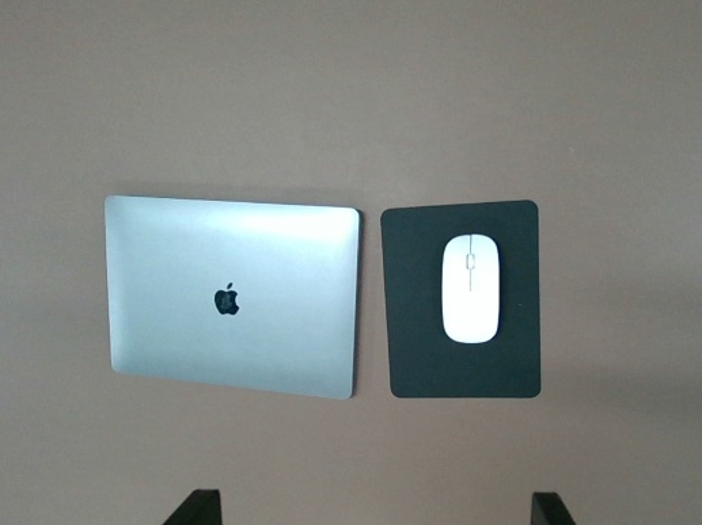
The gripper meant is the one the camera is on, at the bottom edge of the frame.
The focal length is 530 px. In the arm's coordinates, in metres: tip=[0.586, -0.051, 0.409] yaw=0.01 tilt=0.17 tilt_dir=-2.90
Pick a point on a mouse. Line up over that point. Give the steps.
Mouse: pixel (469, 267)
Spot straight below the gripper: (460, 331)
Offset right in the picture ≈ 0.010 m
Offset up in the picture ≈ 0.066 m
Picture right, in the arm's axes = (cos(yaw), sin(yaw)) = (cos(0.01), sin(0.01)) = (1.000, 0.010)
Picture up, in the arm's axes = (-sin(yaw), cos(yaw)) = (-0.010, 1.000)
Move = offset right · picture right + offset up · picture up = 0.010 · (1.000, 0.010) + 0.066 · (-0.010, 1.000) = (0.009, 0.066) m
Target = tip + move = (0.586, -0.051) + (0.009, 0.066) = (0.595, 0.015) m
Distance to move = √(0.009² + 0.066²) = 0.067 m
Lined up already (within 0.02 m)? 0.067 ≥ 0.02, so no
